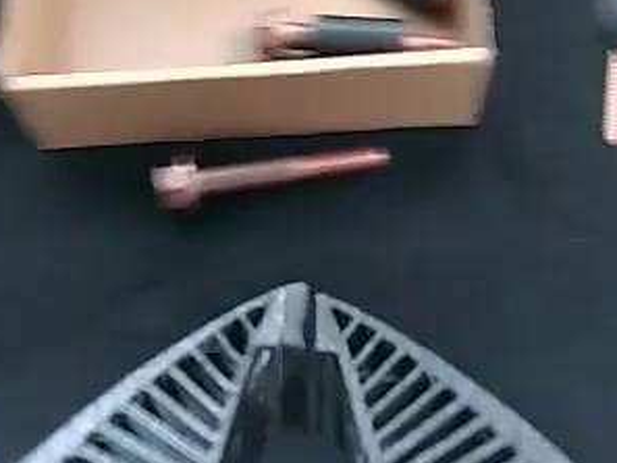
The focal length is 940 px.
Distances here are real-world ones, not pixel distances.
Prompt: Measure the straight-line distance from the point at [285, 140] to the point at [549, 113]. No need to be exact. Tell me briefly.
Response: 10 cm or so.

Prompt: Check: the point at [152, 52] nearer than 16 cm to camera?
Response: no

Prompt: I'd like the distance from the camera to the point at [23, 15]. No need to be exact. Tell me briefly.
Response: Maybe 32 cm.

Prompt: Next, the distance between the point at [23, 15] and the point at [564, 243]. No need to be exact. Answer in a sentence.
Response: The distance is about 20 cm.

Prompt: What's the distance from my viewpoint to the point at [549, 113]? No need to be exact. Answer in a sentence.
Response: It's about 34 cm away.

